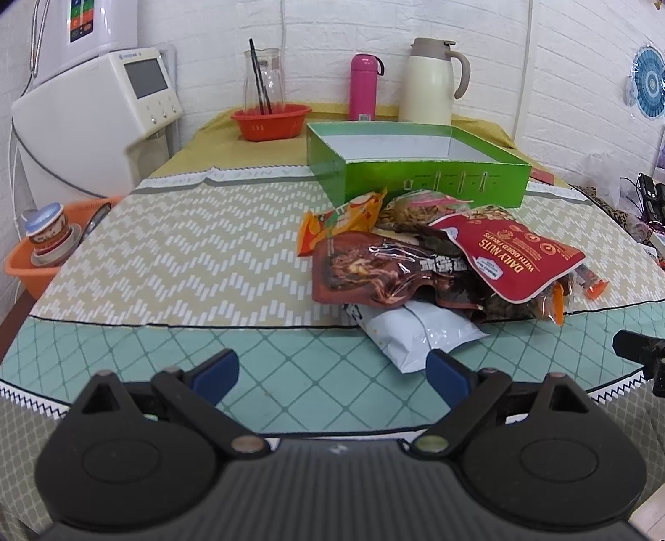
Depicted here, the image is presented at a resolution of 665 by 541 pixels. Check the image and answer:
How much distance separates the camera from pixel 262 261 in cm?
28.6

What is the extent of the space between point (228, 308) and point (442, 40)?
0.708 m

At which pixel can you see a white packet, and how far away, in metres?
[420,333], 0.185 metres

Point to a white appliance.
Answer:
(92, 115)

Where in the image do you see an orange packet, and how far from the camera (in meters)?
(340, 224), 0.289 meters

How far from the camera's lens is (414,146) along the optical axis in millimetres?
523

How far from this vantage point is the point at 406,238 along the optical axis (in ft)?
0.951

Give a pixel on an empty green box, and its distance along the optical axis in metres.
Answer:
[416, 165], 0.318 metres

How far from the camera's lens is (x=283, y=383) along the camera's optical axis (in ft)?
0.614

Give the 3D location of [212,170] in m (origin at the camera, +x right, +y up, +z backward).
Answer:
(-0.197, 0.164, -0.470)

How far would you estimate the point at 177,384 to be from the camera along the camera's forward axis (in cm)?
8.0

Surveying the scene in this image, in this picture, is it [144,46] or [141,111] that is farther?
[144,46]

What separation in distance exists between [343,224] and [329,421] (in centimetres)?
17.7

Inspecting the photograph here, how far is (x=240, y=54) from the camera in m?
0.632

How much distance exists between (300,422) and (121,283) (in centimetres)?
22.4

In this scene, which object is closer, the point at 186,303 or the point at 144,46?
the point at 186,303

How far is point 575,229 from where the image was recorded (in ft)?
1.197

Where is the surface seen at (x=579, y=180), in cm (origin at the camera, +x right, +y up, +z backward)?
(89.2, 33.2, -83.7)

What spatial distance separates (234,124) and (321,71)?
0.259 metres

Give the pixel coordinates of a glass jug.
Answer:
(274,88)

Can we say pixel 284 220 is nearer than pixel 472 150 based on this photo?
Yes

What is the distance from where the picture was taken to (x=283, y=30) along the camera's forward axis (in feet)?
1.974

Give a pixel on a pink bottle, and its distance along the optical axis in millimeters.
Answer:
(363, 87), 641 millimeters
